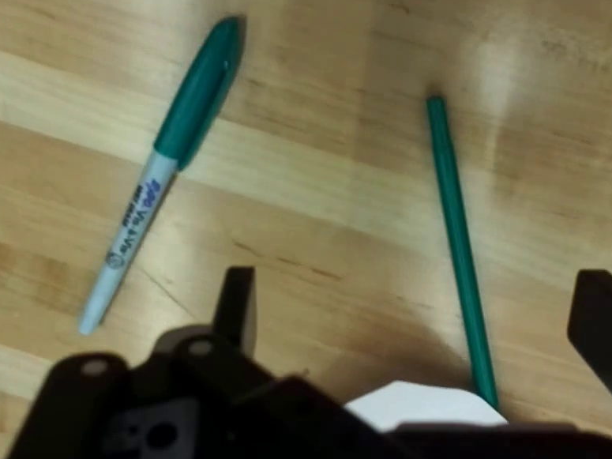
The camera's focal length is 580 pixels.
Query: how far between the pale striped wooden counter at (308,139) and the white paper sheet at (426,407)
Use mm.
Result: 120 mm.
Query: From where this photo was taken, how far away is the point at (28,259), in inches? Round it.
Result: 10 in.
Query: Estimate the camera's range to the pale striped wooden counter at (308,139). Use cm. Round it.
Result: 21 cm.
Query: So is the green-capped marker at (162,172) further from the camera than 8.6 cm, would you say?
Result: Yep.
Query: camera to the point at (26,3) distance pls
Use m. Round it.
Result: 0.21 m.
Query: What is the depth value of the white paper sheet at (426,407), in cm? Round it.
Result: 24 cm.
